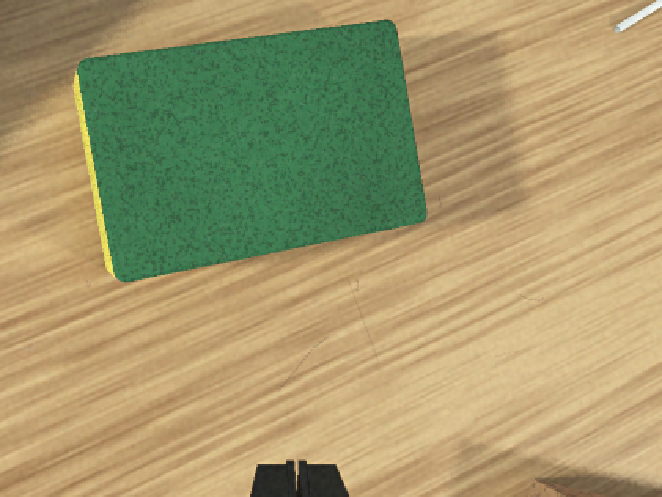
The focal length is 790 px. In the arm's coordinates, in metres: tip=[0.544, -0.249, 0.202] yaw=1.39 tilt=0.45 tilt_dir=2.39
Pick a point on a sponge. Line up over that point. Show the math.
Sponge: at (247, 147)
Going straight down, the gripper lands at: (188, 372)
Offset right in the image ≈ 0.013 m
Offset up in the image ≈ 0.079 m
Image right, in the arm's axes = (cos(yaw), sin(yaw)) = (cos(1.39), sin(1.39)) = (0.180, 0.984)
Image up, in the arm's axes = (-sin(yaw), cos(yaw)) = (-0.984, 0.180)
Move = offset right × image right + offset up × image up = 0.013 × (0.180, 0.984) + 0.079 × (-0.984, 0.180) = (-0.075, 0.027) m
New position = tip + move = (0.544, -0.249) + (-0.075, 0.027) = (0.469, -0.222) m
Length of the move = √((-0.075)² + 0.027²) = 0.080 m
Lined up already (within 0.02 m)? 0.080 ≥ 0.02, so no
